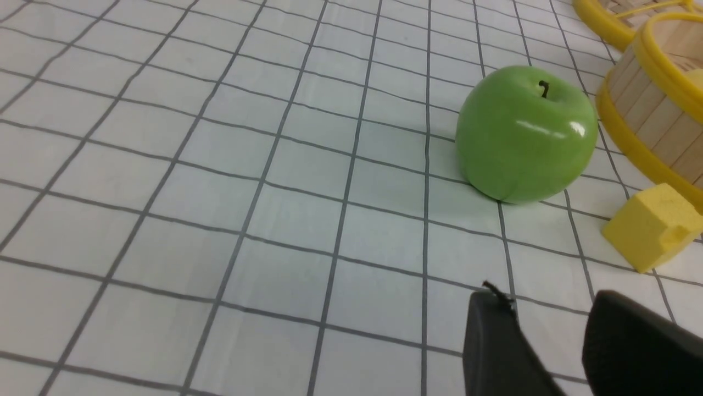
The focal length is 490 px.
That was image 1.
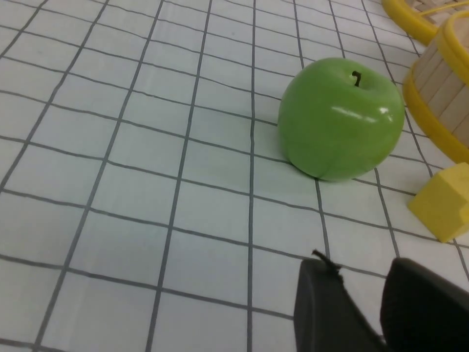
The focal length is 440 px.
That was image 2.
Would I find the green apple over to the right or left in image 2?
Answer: right
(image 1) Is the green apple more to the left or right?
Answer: right
